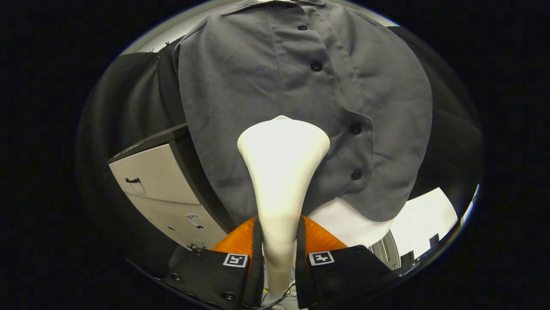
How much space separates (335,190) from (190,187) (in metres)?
0.245

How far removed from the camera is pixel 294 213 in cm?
11.9

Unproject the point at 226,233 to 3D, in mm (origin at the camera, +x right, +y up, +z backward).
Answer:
(-136, -227, -285)

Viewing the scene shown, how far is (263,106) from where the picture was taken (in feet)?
0.543

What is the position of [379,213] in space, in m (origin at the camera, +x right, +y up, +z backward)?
(0.190, -0.123, -0.186)

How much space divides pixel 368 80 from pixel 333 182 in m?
0.179

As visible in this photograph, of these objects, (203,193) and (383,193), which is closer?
(383,193)

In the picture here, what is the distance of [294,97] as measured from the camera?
0.158m

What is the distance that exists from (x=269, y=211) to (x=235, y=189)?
86 mm

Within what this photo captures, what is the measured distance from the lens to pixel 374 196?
182 millimetres

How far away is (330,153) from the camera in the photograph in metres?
0.176

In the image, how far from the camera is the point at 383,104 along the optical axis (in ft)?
0.461

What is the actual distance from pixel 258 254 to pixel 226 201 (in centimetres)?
13.1

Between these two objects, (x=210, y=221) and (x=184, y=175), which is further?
(x=210, y=221)

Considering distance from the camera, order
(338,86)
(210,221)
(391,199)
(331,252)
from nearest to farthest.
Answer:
(331,252) < (338,86) < (391,199) < (210,221)

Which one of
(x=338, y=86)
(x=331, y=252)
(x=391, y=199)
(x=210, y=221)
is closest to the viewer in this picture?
(x=331, y=252)

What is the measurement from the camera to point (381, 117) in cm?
14.7

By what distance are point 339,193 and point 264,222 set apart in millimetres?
130

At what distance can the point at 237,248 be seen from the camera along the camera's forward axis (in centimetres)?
7.5

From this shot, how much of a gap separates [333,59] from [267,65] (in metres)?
0.092

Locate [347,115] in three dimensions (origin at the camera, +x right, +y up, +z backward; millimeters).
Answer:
(88, 61, -154)

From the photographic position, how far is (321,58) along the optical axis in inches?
5.16
